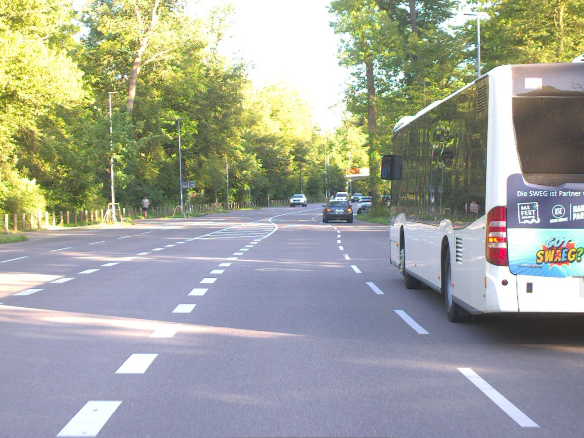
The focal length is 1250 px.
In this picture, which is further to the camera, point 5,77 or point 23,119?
point 23,119

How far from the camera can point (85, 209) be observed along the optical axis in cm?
7562

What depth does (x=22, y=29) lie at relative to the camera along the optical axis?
5059 cm

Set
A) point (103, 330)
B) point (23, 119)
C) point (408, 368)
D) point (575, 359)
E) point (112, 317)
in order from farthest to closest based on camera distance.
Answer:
point (23, 119) → point (112, 317) → point (103, 330) → point (575, 359) → point (408, 368)

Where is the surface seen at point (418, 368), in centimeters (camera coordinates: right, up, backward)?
(115, -135, -1137)

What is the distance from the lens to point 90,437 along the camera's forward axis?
8.02 metres

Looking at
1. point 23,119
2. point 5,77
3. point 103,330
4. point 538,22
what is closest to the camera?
point 103,330

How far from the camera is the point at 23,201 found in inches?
2609

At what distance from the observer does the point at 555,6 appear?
53.9 meters

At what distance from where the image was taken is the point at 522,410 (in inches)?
361

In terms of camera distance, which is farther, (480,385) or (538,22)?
(538,22)

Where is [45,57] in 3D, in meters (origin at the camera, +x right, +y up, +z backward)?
(-9.57, 6.23, -48.58)

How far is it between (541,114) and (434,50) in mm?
66172

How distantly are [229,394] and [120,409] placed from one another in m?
1.00

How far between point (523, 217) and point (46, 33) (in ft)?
143

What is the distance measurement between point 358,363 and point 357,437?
12.0 ft

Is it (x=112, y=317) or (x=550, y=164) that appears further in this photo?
(x=112, y=317)

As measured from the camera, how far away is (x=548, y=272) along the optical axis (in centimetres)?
1147

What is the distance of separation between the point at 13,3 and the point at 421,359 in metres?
41.4

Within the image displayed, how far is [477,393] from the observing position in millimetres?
9902

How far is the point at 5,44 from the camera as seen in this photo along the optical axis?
4895 centimetres

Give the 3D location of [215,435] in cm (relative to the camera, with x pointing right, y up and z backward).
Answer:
(-50, -140, -816)

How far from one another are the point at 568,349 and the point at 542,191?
6.86 feet
